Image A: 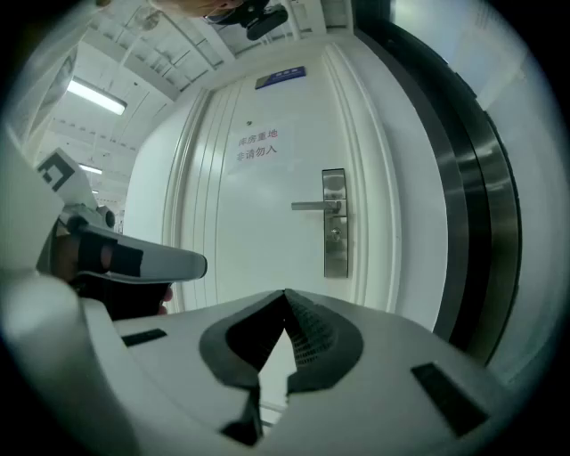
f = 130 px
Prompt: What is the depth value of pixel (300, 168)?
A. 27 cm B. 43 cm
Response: B

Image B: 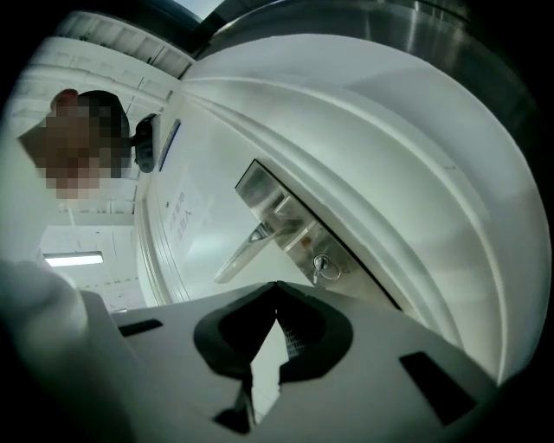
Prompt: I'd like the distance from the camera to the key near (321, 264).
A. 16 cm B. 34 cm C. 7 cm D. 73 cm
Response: A

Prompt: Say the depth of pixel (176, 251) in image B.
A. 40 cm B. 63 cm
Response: A

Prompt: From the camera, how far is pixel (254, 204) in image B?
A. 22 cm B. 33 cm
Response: A

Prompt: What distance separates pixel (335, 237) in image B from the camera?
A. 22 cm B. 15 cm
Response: B

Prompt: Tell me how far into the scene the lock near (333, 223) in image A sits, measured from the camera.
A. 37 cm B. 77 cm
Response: A

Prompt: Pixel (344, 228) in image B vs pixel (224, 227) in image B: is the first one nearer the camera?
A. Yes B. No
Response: A

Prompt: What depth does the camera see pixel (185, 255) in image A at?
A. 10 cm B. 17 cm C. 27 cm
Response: A

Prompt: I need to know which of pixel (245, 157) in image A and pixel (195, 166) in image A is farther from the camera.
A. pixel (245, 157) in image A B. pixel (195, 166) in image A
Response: B

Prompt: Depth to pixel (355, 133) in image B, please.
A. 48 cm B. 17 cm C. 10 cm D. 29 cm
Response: C

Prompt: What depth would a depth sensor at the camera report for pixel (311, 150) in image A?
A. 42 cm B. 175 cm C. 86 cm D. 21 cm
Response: A

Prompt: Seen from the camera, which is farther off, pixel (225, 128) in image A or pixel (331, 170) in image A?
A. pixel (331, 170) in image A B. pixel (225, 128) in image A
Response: B

